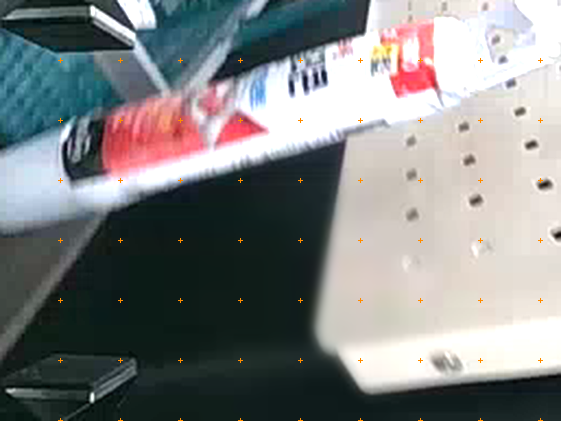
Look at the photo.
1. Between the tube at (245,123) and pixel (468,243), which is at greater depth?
Looks like pixel (468,243).
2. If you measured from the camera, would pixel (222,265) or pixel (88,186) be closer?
Pixel (88,186), it seems.
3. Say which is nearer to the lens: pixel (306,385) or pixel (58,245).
pixel (306,385)
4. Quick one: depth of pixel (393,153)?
It's 24.9 cm away.
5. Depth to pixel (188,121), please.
I'd say 14.9 cm.
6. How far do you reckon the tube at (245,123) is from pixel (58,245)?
Straight line: 33.9 cm.
